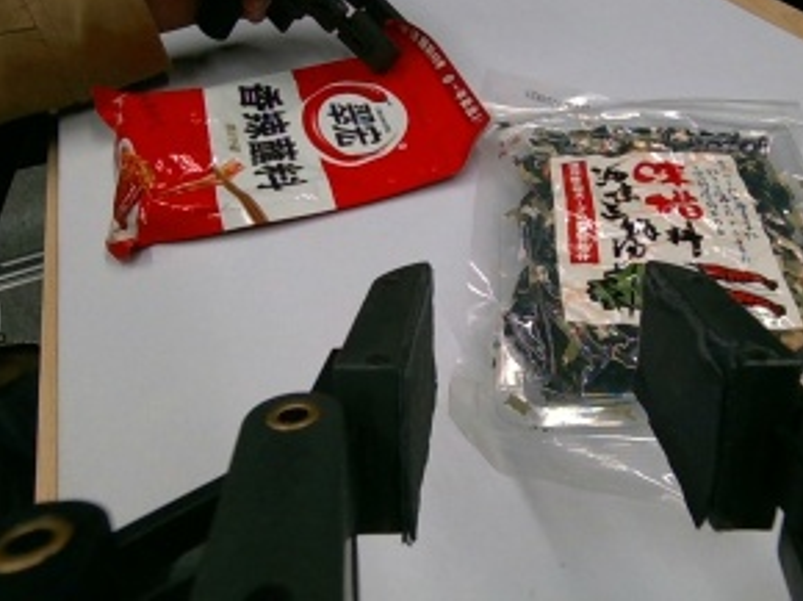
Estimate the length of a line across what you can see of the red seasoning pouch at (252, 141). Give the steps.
Actual size ≈ 20.0 cm
Opposite edges: (121, 172), (472, 92)
Size in pixels = √((472 − 121)² + (172 − 92)²) = 360 px
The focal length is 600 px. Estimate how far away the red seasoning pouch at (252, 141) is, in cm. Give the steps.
Depth = focal length × actual size ÷ size in pixels = 600 × 20.0 ÷ 360 = 33.3 cm
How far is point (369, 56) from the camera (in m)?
0.392
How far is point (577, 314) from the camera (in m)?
0.248
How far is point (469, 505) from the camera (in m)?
0.213
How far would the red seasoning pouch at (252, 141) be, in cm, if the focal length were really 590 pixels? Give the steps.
Depth = focal length × actual size ÷ size in pixels = 590 × 20.0 ÷ 360 = 32.8 cm
